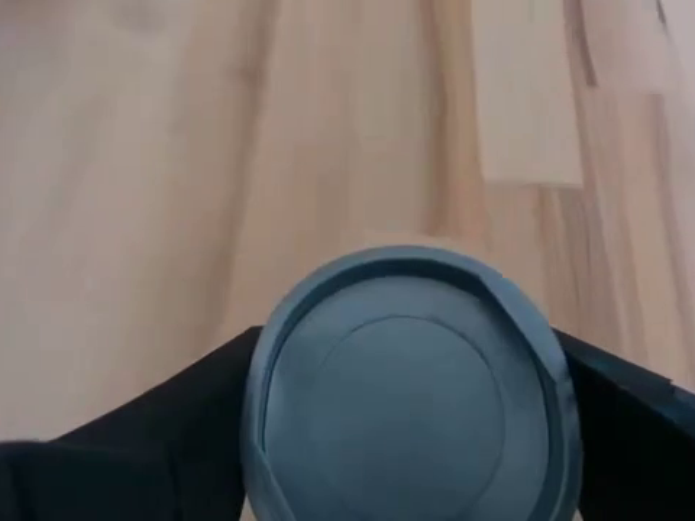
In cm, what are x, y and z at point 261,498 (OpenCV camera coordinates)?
(-1.5, 4.0, 8.0)

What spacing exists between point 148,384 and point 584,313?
152 mm

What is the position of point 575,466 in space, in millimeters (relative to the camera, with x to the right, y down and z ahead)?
(41, 37, 82)

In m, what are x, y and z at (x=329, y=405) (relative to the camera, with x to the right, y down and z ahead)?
(-0.003, 0.027, 0.087)

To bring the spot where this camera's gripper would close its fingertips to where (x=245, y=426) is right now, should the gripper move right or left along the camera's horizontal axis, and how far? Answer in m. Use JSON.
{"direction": "left", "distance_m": 0.032}

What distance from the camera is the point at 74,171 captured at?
0.623 feet

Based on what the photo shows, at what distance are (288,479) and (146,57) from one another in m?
0.201

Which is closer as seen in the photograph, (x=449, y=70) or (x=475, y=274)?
(x=475, y=274)

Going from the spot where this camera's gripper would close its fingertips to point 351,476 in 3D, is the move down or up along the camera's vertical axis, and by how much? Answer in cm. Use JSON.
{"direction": "down", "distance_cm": 1.9}

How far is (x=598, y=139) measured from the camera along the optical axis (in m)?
0.192

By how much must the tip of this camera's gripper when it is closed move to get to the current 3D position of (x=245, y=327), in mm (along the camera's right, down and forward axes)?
(-49, 4, 55)

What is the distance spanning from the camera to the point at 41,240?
17.8 centimetres

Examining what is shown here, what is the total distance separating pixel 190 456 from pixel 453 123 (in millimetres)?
170

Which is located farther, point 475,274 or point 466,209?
point 466,209

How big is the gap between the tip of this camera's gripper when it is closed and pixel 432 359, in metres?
0.020

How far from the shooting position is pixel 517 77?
205mm

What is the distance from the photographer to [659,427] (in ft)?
0.210

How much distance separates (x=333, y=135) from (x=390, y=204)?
0.131 feet

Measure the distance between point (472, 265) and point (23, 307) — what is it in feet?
0.523

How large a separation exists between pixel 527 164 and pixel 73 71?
0.201 metres

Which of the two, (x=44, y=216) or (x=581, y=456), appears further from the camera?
(x=44, y=216)

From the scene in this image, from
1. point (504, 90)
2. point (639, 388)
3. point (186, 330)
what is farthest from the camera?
point (504, 90)

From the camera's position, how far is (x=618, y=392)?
0.072m

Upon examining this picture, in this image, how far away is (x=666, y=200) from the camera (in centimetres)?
18.0

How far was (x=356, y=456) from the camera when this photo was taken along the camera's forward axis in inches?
3.30

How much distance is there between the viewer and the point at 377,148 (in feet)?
0.629

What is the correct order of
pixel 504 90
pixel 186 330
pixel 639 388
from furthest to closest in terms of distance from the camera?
pixel 504 90, pixel 186 330, pixel 639 388
